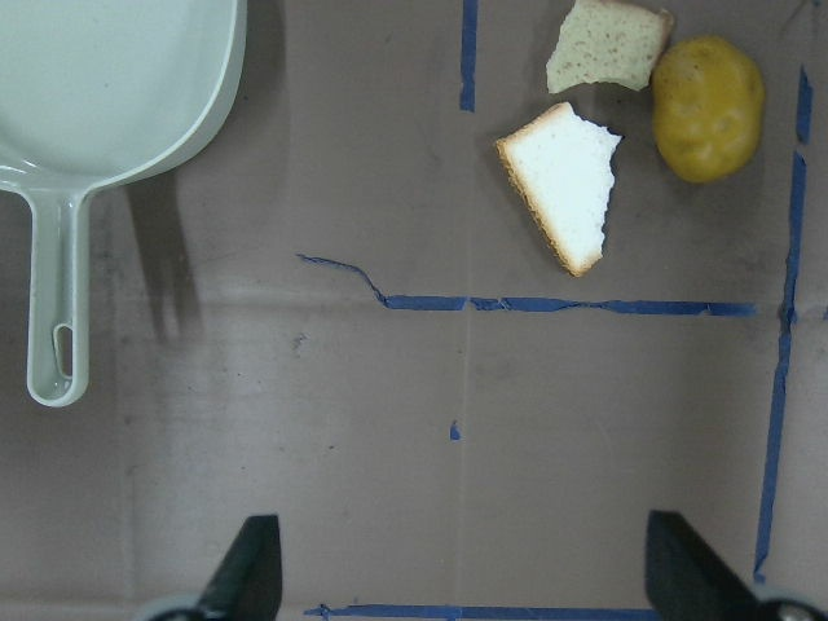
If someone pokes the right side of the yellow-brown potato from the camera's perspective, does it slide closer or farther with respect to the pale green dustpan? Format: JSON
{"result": "closer"}

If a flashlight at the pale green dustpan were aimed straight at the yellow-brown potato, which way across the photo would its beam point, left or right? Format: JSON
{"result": "right"}

